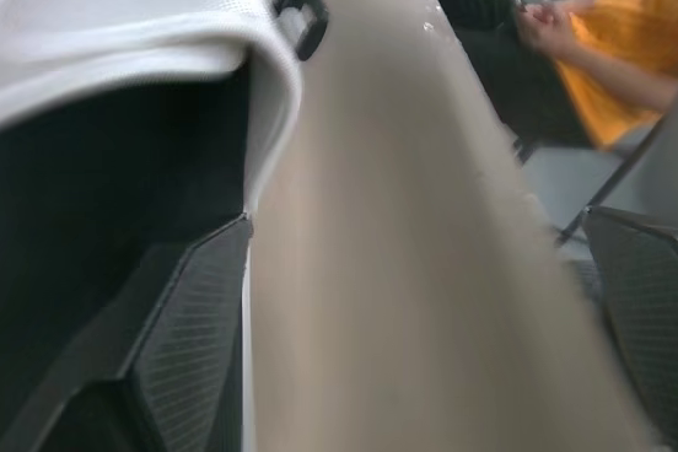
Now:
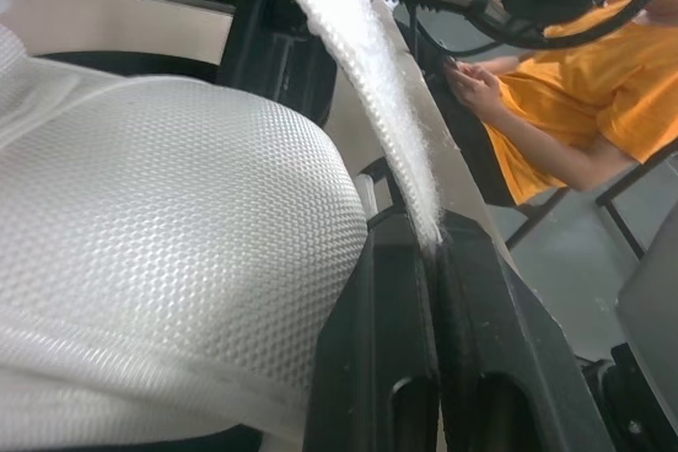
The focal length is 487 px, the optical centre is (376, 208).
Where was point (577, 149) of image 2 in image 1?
[667, 74]
